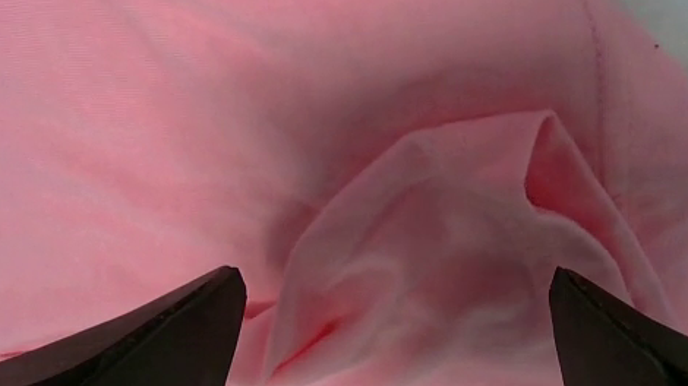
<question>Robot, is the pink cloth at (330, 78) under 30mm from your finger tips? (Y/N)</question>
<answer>N</answer>
